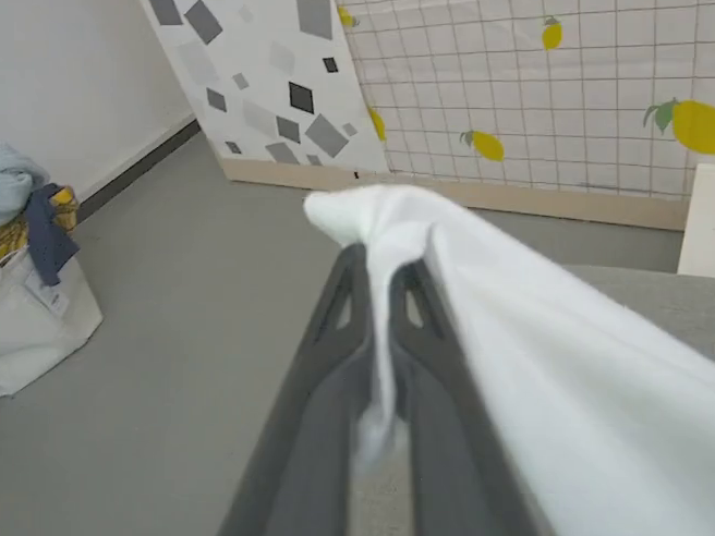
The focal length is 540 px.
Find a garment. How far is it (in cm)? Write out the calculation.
Position in the image: (50, 244)
Opposite edges: (38, 189), (59, 270)
Size in the image = sqrt((59 - 38)^2 + (270 - 189)^2) = 84 px
Real size ≈ 16.7 cm
Depth = focal length * real size / size in the image = 540 * 16.7 / 84 = 107.4 cm
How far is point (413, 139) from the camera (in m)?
1.082
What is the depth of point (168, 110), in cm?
176.7
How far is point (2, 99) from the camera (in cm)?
136.7
